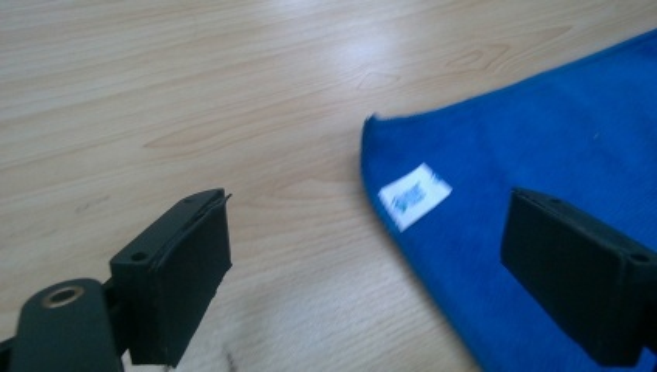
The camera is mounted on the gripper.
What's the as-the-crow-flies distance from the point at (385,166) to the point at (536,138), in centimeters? roughly 9 centimeters
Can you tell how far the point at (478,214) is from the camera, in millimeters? 162 millimeters from the camera.
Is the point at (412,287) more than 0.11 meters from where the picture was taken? yes
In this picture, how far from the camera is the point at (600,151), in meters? Around 0.19 meters.
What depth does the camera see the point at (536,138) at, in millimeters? Roughly 193 millimeters.
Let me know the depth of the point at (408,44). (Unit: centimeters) Around 24 centimeters.
